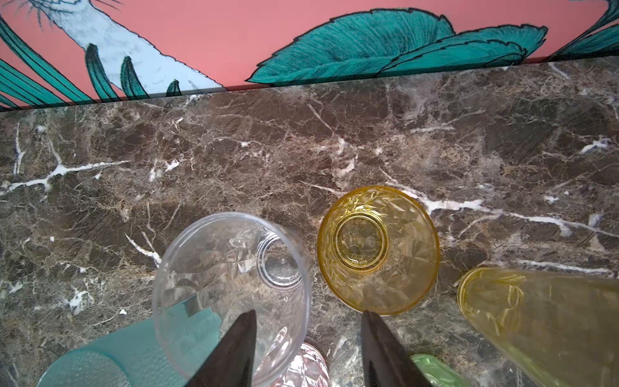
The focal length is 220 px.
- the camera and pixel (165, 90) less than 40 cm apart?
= Yes
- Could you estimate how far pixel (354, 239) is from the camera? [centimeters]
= 24
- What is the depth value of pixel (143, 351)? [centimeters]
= 15
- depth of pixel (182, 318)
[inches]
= 5
